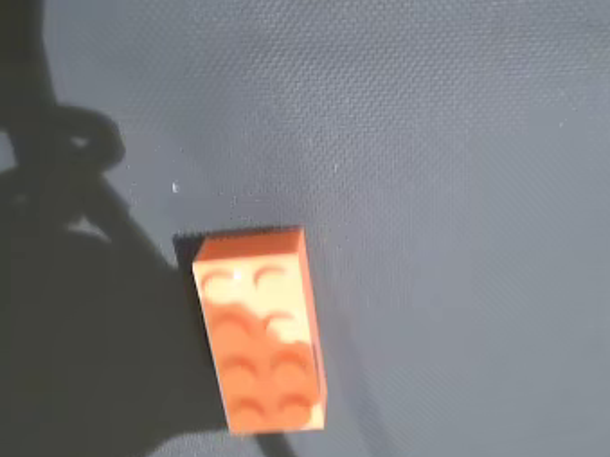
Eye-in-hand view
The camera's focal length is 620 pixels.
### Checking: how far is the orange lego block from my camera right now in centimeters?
about 9.8 cm

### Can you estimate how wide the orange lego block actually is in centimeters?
about 1.8 cm

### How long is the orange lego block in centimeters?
about 3.4 cm

